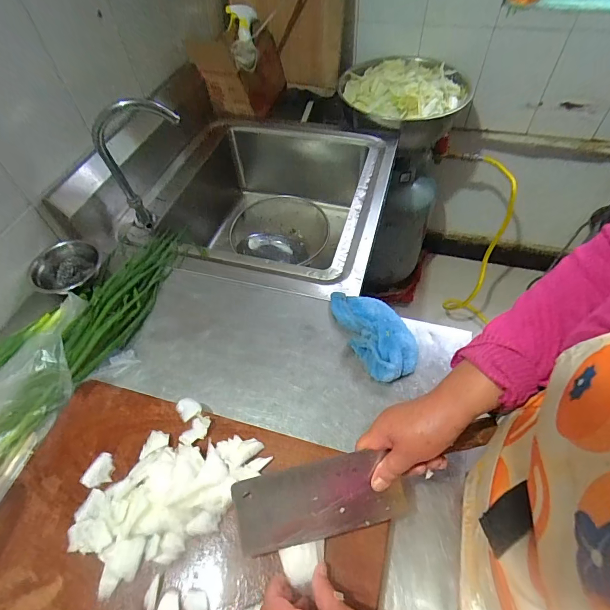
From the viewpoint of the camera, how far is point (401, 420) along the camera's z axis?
15.92 inches

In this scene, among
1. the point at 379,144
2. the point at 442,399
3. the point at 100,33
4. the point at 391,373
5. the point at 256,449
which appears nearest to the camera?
the point at 442,399

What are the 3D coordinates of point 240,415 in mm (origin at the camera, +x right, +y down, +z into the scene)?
(-96, 165, 565)

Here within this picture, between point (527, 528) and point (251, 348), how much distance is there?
443mm

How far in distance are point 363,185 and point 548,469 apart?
767mm

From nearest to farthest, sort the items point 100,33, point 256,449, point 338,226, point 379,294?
point 256,449, point 100,33, point 338,226, point 379,294

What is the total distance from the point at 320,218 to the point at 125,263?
1.683 ft

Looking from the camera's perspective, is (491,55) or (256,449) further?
(491,55)

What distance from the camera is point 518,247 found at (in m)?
1.691

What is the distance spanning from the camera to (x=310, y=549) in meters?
0.431

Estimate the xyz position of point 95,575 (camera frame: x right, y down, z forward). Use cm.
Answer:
(-23.7, 30.6, 42.6)

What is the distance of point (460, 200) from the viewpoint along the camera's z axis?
1.573 m

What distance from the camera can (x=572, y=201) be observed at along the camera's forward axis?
4.907 ft

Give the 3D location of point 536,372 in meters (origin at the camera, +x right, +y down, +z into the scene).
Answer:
(0.217, 0.064, 0.352)

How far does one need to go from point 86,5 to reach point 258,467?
881 millimetres

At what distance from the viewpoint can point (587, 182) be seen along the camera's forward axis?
4.651ft

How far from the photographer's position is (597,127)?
1265 mm

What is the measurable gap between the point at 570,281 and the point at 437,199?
1.202m

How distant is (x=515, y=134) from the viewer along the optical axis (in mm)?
1327

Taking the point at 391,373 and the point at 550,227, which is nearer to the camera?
the point at 391,373

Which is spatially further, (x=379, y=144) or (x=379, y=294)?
(x=379, y=294)

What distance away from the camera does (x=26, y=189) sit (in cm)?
65.7

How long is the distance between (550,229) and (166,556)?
179.4 centimetres
